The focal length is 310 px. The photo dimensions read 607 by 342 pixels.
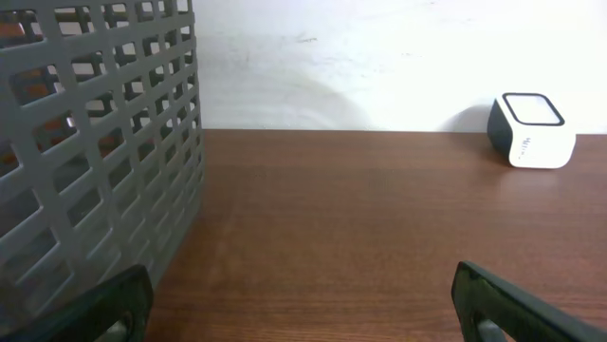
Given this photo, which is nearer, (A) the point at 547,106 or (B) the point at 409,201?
(B) the point at 409,201

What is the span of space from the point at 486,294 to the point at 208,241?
0.33 meters

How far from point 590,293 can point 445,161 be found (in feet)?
0.87

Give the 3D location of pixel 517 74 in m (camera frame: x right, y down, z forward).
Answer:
(0.389, -0.178, 0.557)

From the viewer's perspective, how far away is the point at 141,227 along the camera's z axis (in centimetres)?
24.5

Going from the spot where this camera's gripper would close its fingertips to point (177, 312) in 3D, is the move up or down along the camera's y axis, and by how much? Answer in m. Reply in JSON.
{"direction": "down", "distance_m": 0.094}

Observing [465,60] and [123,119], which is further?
[465,60]

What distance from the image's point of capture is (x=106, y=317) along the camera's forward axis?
0.243 ft

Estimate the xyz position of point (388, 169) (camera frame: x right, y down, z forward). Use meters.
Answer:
(0.134, -0.004, 0.494)

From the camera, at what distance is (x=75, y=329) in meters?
0.07

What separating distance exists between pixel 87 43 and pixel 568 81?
72.3 centimetres

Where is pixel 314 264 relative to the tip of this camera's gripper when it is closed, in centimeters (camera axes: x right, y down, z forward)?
(1.1, 6.4, 23.0)

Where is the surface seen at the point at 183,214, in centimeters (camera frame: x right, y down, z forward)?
(-13.3, 4.6, 33.8)

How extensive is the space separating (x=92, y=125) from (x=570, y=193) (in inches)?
22.06

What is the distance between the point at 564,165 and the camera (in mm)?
494

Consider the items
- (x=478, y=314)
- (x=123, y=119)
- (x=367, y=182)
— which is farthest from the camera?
(x=367, y=182)

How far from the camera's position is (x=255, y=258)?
1.098 feet

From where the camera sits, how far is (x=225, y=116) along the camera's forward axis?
2.099 feet

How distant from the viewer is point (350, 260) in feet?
1.08

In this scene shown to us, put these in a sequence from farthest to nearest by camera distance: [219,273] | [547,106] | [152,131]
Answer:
1. [547,106]
2. [219,273]
3. [152,131]

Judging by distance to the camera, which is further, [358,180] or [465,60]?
[465,60]

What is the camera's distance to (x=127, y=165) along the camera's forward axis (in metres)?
0.22

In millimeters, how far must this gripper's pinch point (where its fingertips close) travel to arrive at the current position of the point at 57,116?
145

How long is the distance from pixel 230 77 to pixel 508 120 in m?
0.49

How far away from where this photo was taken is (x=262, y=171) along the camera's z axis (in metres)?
0.49

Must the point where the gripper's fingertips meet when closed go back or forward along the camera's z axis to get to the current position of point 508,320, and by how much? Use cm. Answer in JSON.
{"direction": "back", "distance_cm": 2.5}
